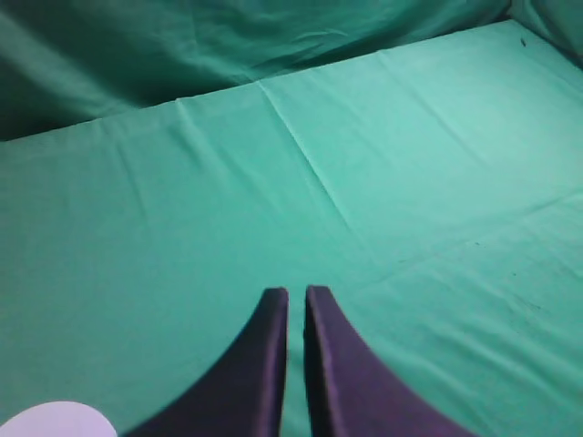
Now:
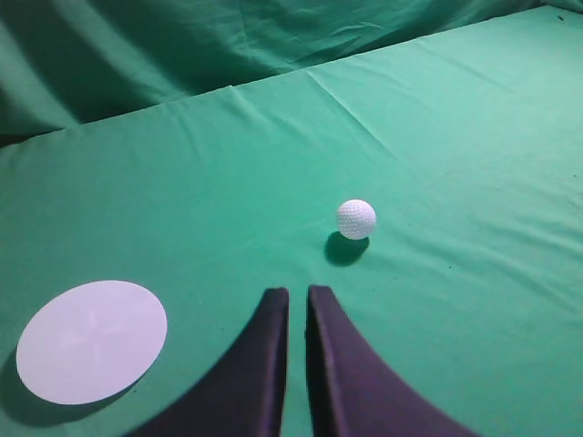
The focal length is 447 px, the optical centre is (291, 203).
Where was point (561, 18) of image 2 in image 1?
[523, 43]
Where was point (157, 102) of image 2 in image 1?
[90, 116]
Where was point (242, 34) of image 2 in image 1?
[193, 41]
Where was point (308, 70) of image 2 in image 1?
[265, 86]
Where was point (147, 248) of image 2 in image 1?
[92, 349]
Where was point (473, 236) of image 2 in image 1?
[420, 347]
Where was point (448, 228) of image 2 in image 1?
[399, 335]
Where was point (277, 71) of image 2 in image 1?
[231, 80]
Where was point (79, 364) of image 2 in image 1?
out of view
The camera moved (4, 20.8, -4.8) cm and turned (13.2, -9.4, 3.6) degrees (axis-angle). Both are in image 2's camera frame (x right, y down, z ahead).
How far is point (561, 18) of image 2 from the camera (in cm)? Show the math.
Match in image 1: (523, 43)
Lens distortion: small
Without the rotation = (523, 43) rotated by (-13.2, 9.4, -3.6) degrees = (599, 125)
Disparity in y = 125 − 18 = 107 px
Pixels from centre = 125 − 203 = -78 px
Depth = (focal length × move down − pixels from centre × move ahead) ÷ disparity = (447 × 20.8 − (-78) × (-4.8)) ÷ 107 = (9297.6 − 374.4) ÷ 107 = 8923.2 ÷ 107 = 83.4 cm
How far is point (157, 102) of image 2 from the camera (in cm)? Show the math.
Match in image 1: (90, 116)
Lens distortion: small
Without the rotation = (90, 116) rotated by (-13.2, 9.4, -3.6) degrees = (174, 232)
Disparity in y = 232 − 102 = 130 px
Pixels from centre = 232 − 203 = 29 px
Depth = (focal length × move down − pixels from centre × move ahead) ÷ disparity = (447 × 20.8 − 29 × (-4.8)) ÷ 130 = (9297.6 − (-139.2)) ÷ 130 = 9436.8 ÷ 130 = 72.6 cm
